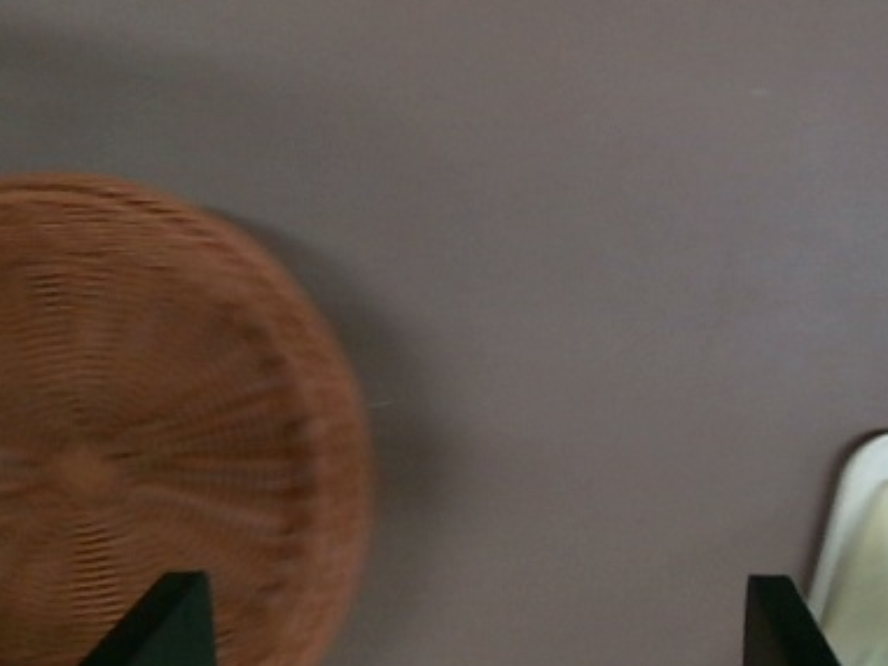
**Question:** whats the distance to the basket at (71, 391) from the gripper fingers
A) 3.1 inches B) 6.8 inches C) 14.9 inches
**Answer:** C) 14.9 inches

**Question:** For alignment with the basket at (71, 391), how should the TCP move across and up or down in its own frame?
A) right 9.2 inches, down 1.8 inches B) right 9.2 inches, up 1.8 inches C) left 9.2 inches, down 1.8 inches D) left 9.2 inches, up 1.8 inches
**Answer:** C) left 9.2 inches, down 1.8 inches

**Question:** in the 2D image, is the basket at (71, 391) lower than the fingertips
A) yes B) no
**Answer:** B) no

